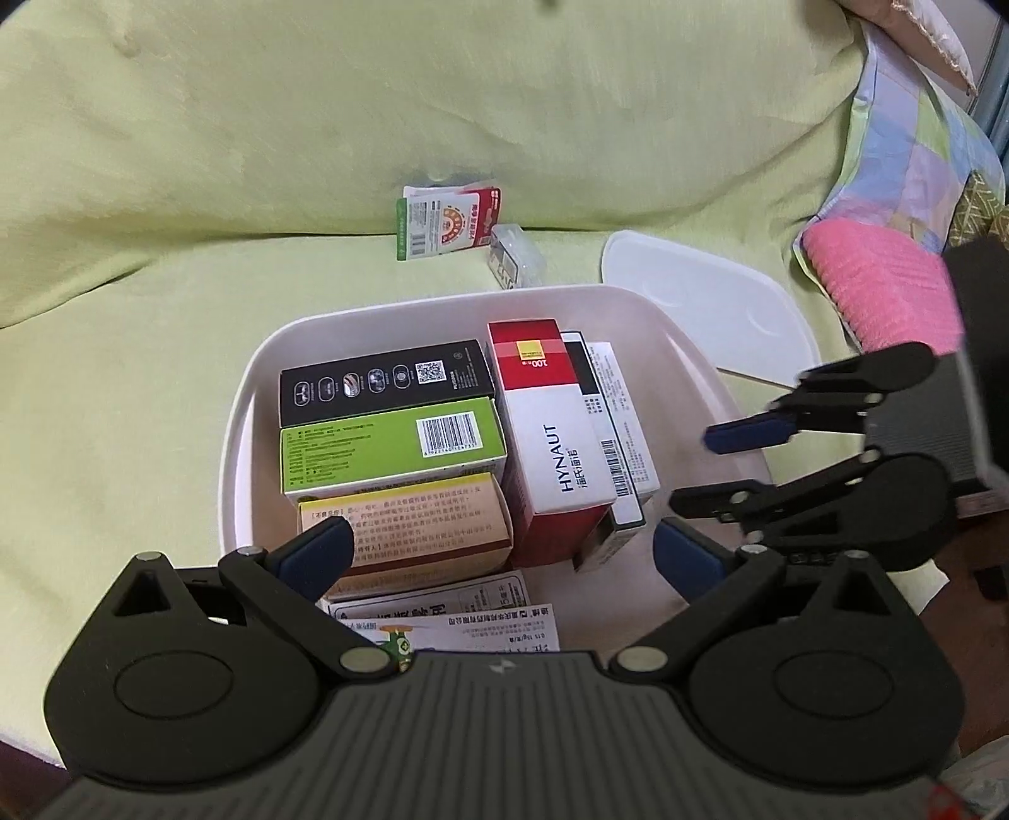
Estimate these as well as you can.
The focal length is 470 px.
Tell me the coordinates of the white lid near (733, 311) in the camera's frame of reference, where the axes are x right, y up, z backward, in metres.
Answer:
(0.275, 0.121, -0.516)
